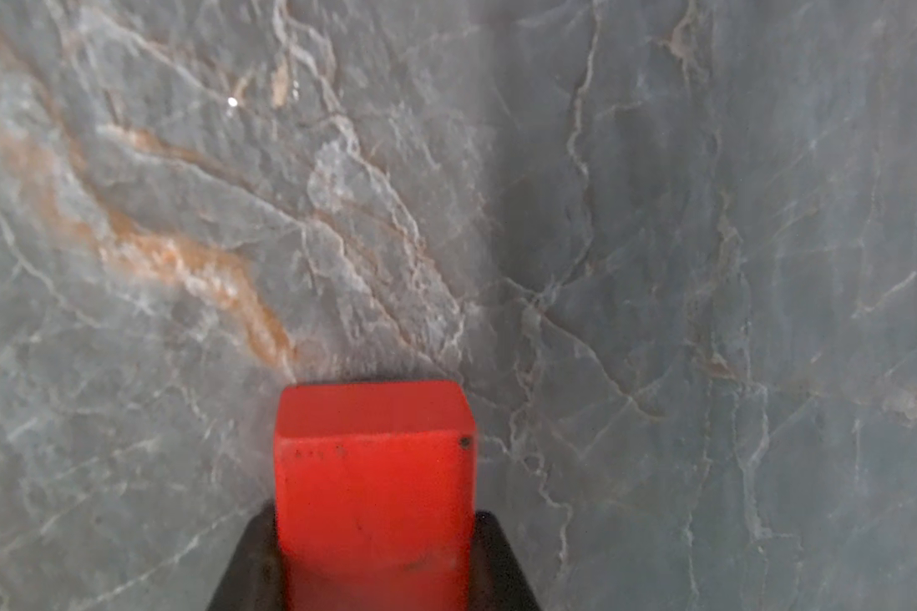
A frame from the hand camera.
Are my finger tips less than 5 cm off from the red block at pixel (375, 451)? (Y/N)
Y
